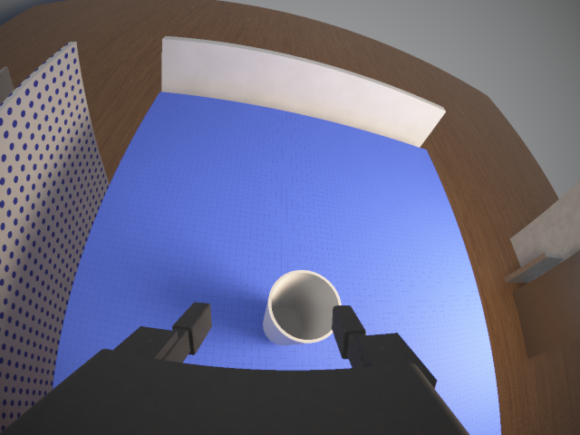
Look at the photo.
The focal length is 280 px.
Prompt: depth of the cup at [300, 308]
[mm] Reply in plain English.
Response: Relative to the camera, the cup at [300, 308] sits at a depth of 350 mm.

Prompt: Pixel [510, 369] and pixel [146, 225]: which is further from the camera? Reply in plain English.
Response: Between pixel [510, 369] and pixel [146, 225], the greater distance from the camera belongs to pixel [510, 369].

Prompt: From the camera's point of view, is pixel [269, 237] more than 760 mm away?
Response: no

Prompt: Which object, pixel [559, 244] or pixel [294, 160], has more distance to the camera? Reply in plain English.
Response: Between pixel [559, 244] and pixel [294, 160], the one lying at greater depth is pixel [559, 244].

